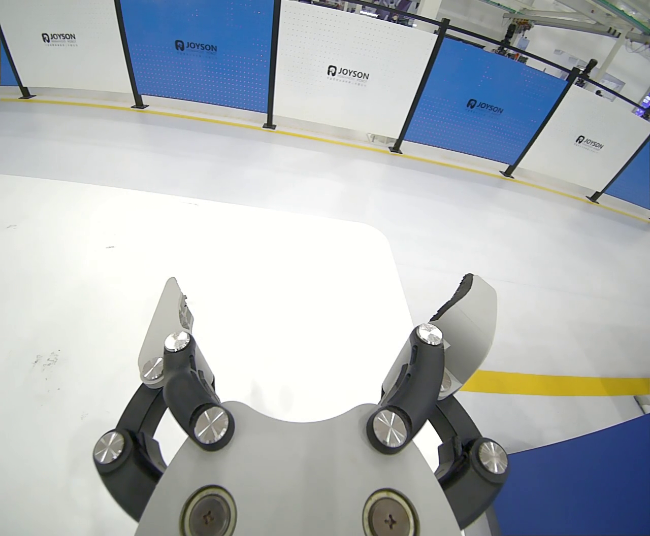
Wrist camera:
Input: At what distance from the camera does the white rounded counter @ (285, 265) appear?
a: 26 cm
b: 38 cm
c: 54 cm
Output: b
Input: Tell me if the spot at pixel (491, 174) is nearer to the camera than 200 cm.
a: No
b: Yes
Output: a
Input: Which of the two, the spot at pixel (170, 357) or the spot at pixel (51, 293), is further from the camera?
a: the spot at pixel (170, 357)
b: the spot at pixel (51, 293)
Output: b
